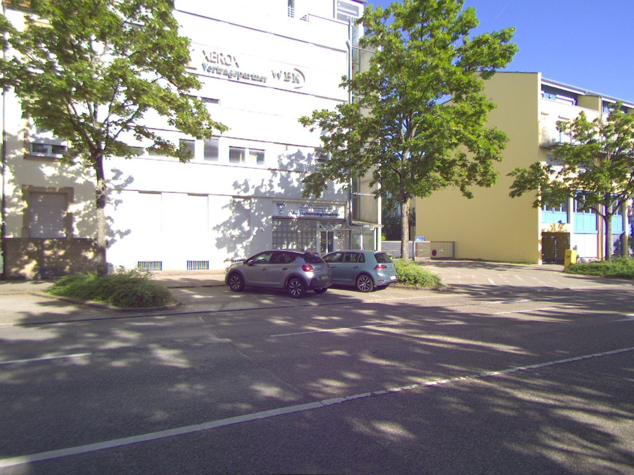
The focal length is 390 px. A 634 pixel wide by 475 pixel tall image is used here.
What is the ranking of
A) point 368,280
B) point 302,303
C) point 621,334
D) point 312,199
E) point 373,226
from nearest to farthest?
1. point 621,334
2. point 302,303
3. point 368,280
4. point 312,199
5. point 373,226

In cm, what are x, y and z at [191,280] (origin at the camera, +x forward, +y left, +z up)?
(1521, 497, -163)

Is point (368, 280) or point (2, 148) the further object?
point (2, 148)

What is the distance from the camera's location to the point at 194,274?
57.0ft

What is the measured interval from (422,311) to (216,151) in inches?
562

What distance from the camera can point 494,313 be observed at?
30.2ft

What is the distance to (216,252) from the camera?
1981 centimetres

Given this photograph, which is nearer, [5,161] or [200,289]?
[200,289]

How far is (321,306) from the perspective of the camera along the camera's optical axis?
10.3 metres

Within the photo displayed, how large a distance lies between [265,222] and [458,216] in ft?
77.4

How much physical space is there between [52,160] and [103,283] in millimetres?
9050

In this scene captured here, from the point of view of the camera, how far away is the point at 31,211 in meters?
16.3

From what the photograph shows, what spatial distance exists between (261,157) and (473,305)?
13.9 m

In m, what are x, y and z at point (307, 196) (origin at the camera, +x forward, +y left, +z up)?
(22.14, 0.54, 2.24)

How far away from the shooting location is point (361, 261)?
14.2 metres

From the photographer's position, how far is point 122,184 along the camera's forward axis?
1776cm

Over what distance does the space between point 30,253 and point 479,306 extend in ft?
56.9

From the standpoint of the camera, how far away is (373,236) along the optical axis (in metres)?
24.3

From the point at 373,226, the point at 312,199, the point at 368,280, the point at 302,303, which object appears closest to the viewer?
the point at 302,303

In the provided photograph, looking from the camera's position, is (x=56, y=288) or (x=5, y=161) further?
(x=5, y=161)

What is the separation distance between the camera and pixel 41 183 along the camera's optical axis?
53.5 feet

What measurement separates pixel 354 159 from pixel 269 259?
6562 millimetres

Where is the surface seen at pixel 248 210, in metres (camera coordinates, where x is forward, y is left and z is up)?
(20.66, 3.67, 1.39)
